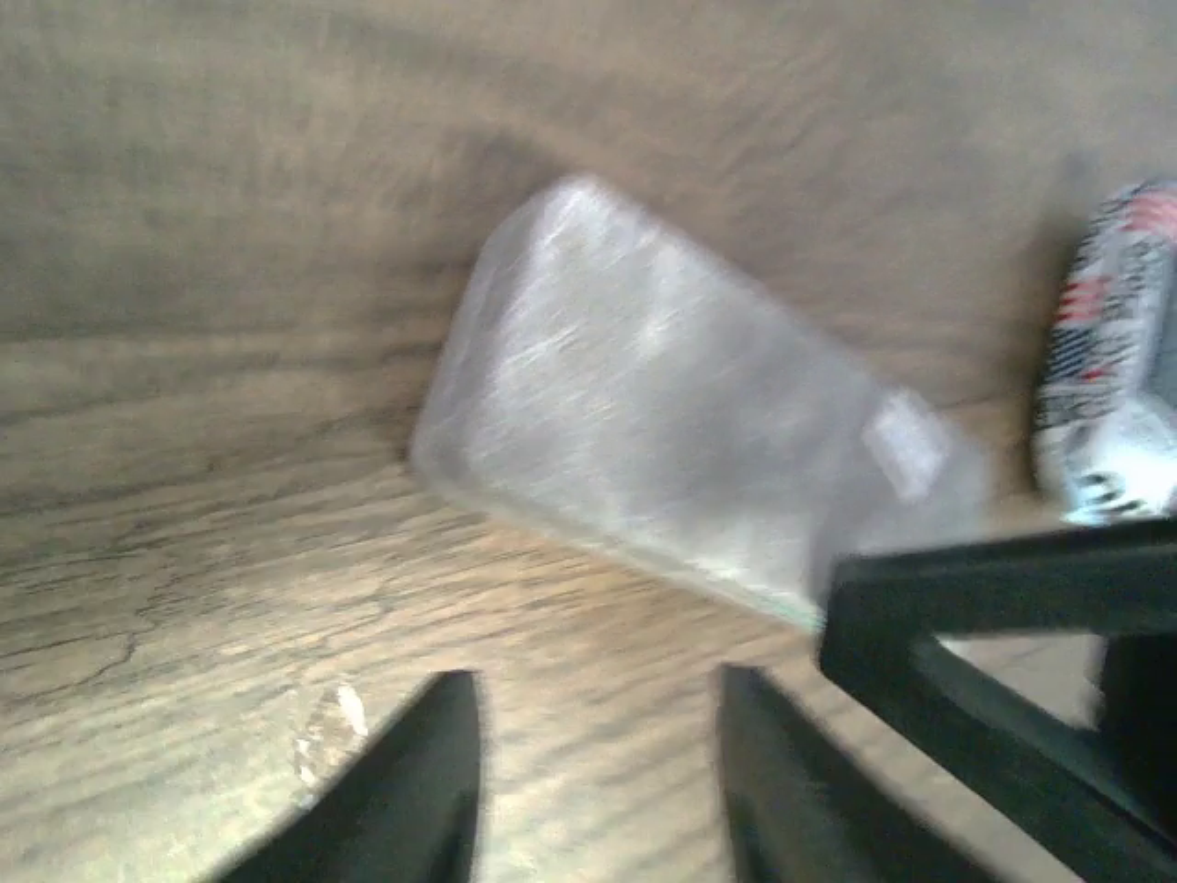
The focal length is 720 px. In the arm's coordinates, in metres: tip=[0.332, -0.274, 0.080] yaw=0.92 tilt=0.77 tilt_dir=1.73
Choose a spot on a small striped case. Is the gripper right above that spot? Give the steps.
Small striped case: pixel (1102, 350)
Where the gripper would land: (418, 638)
Error right in the picture: about 0.266 m
Error up in the picture: about 0.088 m
Picture right, in the arm's axes = (cos(yaw), sin(yaw)) = (cos(0.92), sin(0.92)) = (0.606, 0.796)
Picture up, in the arm's axes = (-sin(yaw), cos(yaw)) = (-0.796, 0.606)
Move = error right * picture right + error up * picture up = 0.266 * (0.606, 0.796) + 0.088 * (-0.796, 0.606) = (0.091, 0.265) m
Goal = tip + move = (0.332, -0.274) + (0.091, 0.265) = (0.423, -0.009) m
Distance to move = sqrt(0.091^2 + 0.265^2) = 0.280 m
Lined up (within 0.02 m)? 0.280 >= 0.02, so no
